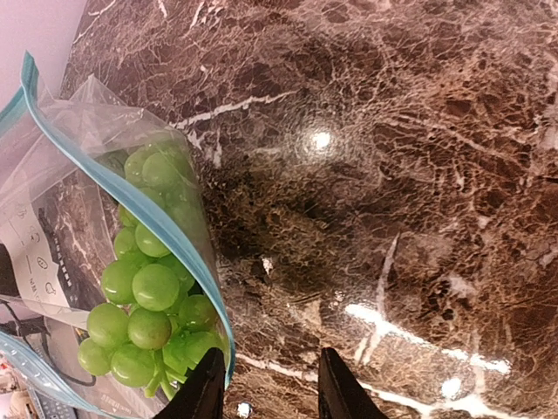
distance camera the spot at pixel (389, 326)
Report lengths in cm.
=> I'd say 13.4 cm.
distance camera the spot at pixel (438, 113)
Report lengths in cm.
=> I'd say 11.9 cm.
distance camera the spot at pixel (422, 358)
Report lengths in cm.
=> I'd say 12.3 cm.
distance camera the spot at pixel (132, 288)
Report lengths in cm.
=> I'd say 10.3 cm.
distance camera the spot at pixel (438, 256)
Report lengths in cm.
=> I'd say 12.1 cm.
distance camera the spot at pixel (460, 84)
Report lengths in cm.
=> I'd say 11.1 cm.
